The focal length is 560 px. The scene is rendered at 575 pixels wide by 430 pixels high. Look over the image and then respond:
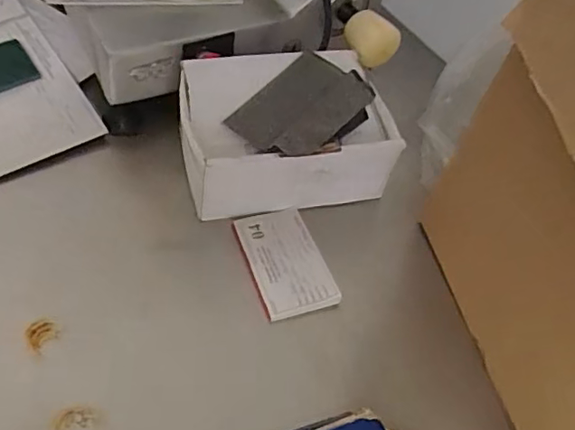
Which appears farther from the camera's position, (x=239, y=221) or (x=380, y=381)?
(x=239, y=221)

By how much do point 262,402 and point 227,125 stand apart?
25.9 centimetres

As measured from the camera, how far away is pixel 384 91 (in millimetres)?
729

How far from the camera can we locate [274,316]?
51.2cm

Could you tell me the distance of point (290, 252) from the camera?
0.552m

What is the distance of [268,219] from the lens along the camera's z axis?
22.52 inches

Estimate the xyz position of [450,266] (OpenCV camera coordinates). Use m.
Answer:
(0.160, 0.050, 0.572)

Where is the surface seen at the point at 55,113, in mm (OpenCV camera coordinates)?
(-253, -111, 598)

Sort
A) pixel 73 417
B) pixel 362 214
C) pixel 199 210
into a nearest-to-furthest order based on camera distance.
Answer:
pixel 73 417 < pixel 199 210 < pixel 362 214

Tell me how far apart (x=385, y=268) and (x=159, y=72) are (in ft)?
1.028

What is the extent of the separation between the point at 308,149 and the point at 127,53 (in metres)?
0.220

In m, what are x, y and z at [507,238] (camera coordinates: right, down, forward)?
(0.203, 0.022, 0.539)

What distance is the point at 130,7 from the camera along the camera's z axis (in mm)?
601

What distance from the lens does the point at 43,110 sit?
0.599 metres

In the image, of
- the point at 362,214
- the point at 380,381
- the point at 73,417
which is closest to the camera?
the point at 73,417

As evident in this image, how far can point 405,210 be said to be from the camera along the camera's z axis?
620 mm

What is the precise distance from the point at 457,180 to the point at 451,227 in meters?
0.048

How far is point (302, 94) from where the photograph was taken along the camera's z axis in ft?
1.870

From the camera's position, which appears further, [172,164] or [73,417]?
[172,164]

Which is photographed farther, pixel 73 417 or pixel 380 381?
pixel 380 381

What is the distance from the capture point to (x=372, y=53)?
610mm

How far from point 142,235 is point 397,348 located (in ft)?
0.876

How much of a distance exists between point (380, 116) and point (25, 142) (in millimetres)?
368
